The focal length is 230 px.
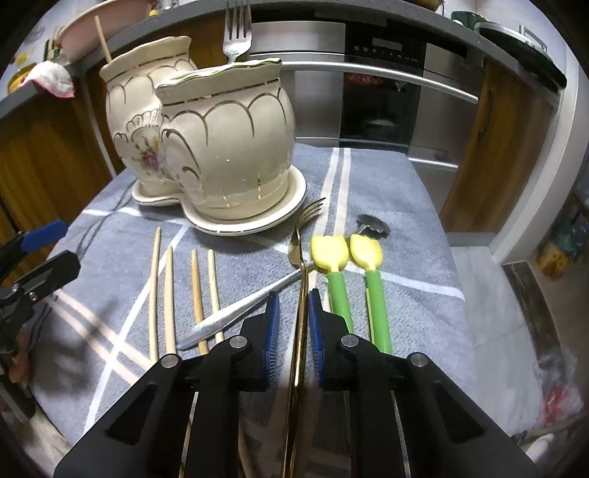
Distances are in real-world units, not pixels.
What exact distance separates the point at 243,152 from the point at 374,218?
0.373ft

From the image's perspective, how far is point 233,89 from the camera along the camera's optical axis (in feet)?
0.30

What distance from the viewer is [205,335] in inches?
4.53

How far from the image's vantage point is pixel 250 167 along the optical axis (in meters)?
0.12

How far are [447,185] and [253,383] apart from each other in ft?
2.45

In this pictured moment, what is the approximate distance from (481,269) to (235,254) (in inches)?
39.84

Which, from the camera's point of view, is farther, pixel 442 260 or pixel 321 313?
pixel 442 260

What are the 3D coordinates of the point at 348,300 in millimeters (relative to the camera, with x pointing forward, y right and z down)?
(123, 30, 33)

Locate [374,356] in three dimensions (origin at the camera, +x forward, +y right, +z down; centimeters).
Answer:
(6.9, 2.8, 4.0)

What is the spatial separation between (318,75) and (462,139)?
43.0cm

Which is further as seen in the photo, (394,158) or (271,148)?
(394,158)

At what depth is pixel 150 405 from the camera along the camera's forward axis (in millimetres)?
46

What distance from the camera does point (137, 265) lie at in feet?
0.50

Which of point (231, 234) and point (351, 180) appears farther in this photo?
point (351, 180)

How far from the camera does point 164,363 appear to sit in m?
0.06

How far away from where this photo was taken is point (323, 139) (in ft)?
1.64

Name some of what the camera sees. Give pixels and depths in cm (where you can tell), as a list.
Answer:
- grey striped cloth (412,235): 16.5 cm
- silver fork (235,33)
- silver utensil (239,311): 12.7 cm
- cream ceramic holder (228,146): 10.5 cm

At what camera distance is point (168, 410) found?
0.04 metres
